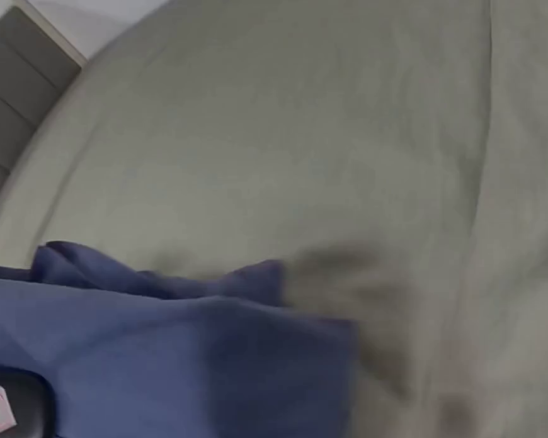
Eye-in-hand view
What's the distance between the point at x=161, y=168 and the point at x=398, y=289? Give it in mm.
238 millimetres
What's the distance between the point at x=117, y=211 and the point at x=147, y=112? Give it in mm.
154 millimetres
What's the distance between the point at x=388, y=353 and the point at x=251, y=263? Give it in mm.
93 millimetres
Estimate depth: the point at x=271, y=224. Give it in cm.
21.1 centimetres
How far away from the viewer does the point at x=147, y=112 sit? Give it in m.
0.412 metres
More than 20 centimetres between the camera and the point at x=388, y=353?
No
